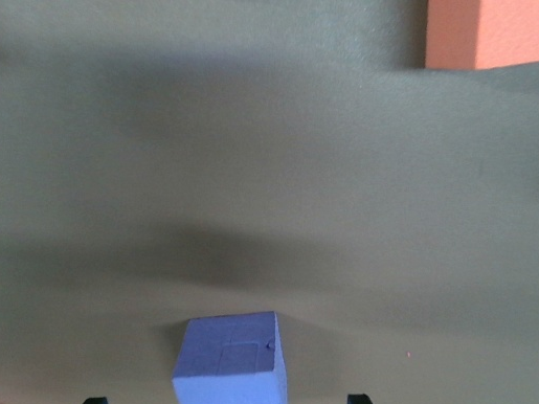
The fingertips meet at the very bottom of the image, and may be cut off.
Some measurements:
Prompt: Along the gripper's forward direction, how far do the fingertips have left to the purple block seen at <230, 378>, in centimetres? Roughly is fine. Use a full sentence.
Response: The forward offset of the purple block seen at <230, 378> from the gripper's fingertips along the tool axis is 6 cm.

